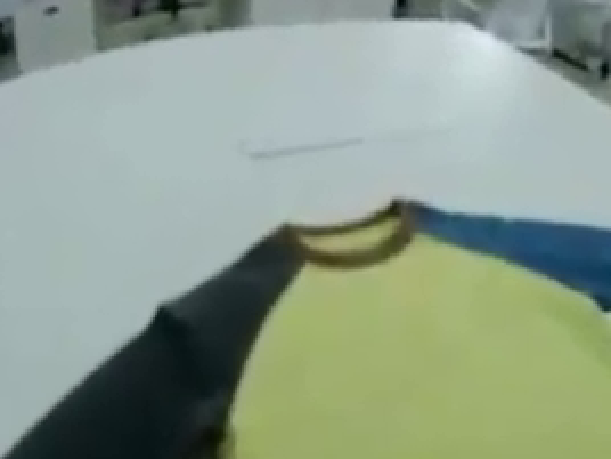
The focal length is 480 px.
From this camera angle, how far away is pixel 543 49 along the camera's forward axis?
2.29 m

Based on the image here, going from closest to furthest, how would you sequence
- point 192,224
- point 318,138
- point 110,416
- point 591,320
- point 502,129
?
point 110,416, point 591,320, point 192,224, point 318,138, point 502,129

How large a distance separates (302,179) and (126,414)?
320 mm

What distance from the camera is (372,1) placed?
2401 millimetres

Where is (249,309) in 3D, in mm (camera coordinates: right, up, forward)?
(-46, -62, 386)

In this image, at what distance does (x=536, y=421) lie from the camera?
11.64 inches

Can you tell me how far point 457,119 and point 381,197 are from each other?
257 millimetres

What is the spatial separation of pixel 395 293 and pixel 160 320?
0.648 ft

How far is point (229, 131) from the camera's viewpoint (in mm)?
641

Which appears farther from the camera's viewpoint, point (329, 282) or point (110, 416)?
point (329, 282)

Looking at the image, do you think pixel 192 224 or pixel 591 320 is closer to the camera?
pixel 591 320

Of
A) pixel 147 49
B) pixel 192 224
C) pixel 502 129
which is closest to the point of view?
pixel 192 224

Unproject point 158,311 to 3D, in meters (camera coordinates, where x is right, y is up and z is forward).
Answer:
(-0.123, -0.060, 0.381)

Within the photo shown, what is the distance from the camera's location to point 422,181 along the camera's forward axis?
547 millimetres

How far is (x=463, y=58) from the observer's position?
957 mm

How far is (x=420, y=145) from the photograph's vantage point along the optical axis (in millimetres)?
621

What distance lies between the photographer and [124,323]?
38.2 cm

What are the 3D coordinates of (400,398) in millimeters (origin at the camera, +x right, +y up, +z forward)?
(63, -117, 319)

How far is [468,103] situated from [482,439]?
0.60 meters

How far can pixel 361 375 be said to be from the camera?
1.100 ft

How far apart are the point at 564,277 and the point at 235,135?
0.44m

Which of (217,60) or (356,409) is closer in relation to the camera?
(356,409)

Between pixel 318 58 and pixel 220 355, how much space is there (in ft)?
2.23
